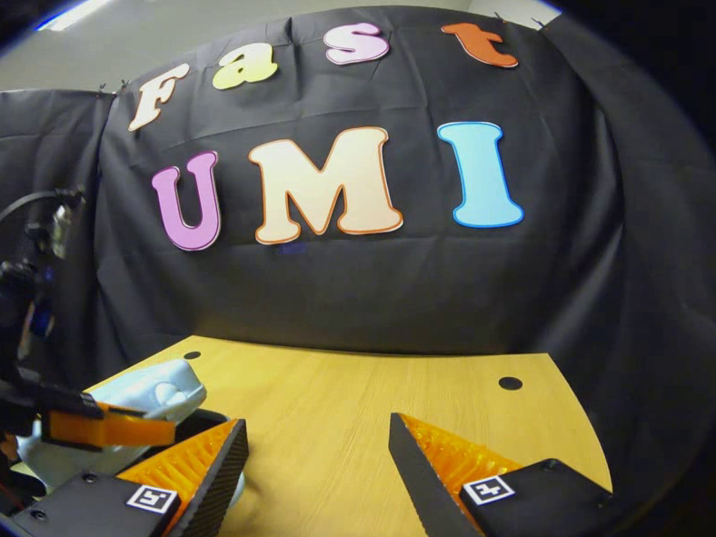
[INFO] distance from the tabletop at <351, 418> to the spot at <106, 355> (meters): 0.968
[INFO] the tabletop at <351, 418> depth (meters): 0.475
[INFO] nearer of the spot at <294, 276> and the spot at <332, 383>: spot at <332, 383>
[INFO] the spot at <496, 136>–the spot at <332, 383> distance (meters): 0.806
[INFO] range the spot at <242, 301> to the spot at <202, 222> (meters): 0.284
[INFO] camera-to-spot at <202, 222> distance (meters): 0.727
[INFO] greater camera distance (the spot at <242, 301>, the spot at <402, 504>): spot at <242, 301>
